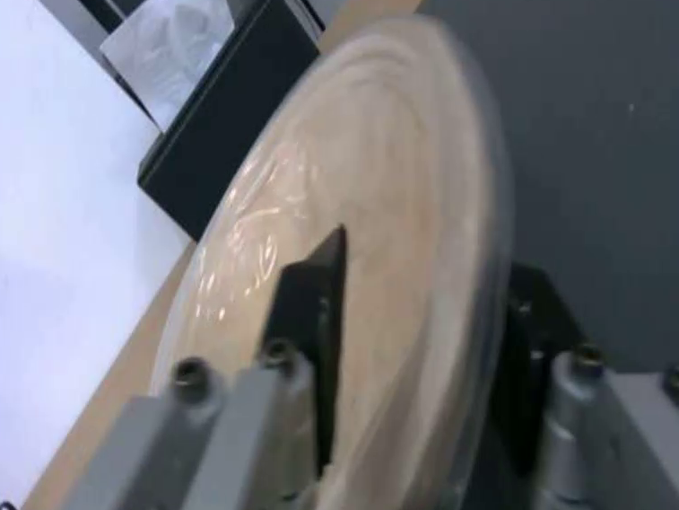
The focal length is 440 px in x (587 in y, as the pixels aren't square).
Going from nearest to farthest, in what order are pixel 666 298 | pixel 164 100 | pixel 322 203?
pixel 666 298 < pixel 322 203 < pixel 164 100

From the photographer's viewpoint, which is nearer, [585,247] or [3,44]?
[585,247]

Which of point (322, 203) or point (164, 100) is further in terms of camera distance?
point (164, 100)

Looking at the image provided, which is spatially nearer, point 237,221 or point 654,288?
point 654,288

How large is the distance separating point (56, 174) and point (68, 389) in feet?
0.670

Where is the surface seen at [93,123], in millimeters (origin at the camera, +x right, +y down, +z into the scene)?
(-294, -118, 540)

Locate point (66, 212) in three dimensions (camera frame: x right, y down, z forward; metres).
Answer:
(-0.328, -0.038, 0.542)

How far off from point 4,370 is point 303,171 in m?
0.540

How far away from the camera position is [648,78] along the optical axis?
170 millimetres

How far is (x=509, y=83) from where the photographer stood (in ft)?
0.773

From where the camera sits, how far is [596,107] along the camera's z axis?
182mm

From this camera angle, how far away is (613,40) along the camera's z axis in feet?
0.637

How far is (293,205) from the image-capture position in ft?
0.637

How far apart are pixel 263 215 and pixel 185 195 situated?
0.252 m

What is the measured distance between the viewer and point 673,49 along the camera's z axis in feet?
0.552

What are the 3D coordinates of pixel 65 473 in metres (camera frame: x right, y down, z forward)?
(-0.308, 0.185, 0.499)

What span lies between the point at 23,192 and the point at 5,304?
4.06 inches

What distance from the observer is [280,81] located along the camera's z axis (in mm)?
444

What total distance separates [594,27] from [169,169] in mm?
353

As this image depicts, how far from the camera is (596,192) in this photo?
16.1cm

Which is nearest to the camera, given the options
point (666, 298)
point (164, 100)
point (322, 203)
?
point (666, 298)

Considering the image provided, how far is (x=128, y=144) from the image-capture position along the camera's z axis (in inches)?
21.89
